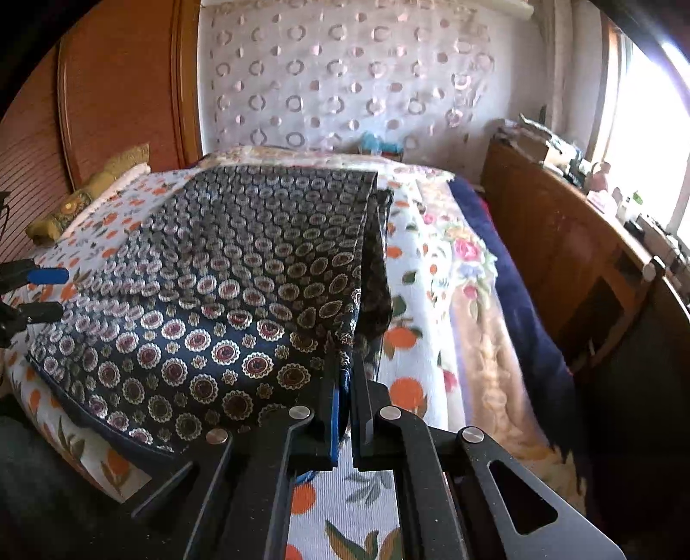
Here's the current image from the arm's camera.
How far from the camera would you say the point at <239, 132> is?
Answer: 183 cm
Find the difference in distance from the camera, the point at <227, 105> versus the point at <479, 364>.
Answer: 108 cm
How far is the point at <239, 132> from the point at <479, 364>?
Answer: 231 cm
From this vantage point, how far off is the point at <189, 293>?
Answer: 20 cm
